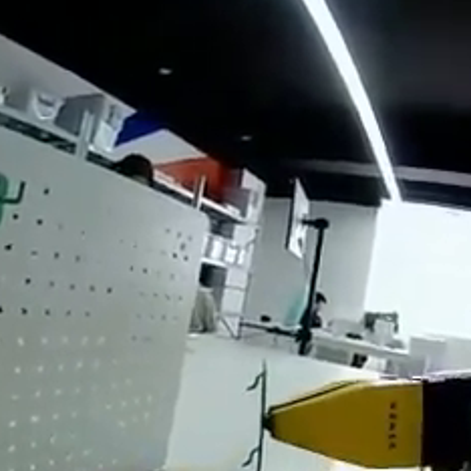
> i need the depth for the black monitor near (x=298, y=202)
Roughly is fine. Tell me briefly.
Looks like 2174 mm.
